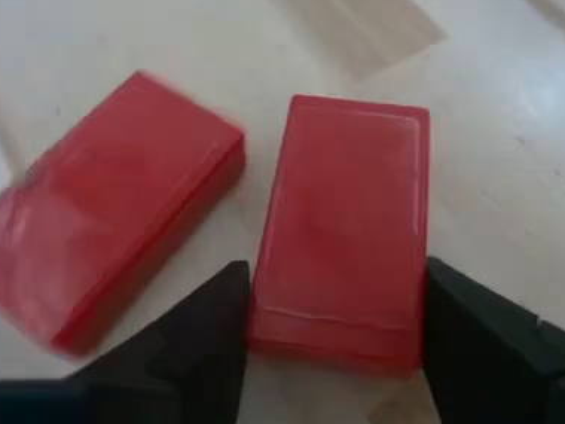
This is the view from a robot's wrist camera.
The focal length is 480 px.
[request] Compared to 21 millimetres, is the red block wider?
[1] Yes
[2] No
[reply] [1]
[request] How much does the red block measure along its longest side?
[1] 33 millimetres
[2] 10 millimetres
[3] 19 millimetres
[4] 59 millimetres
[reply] [4]
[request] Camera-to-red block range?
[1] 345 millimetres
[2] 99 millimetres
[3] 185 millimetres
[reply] [2]
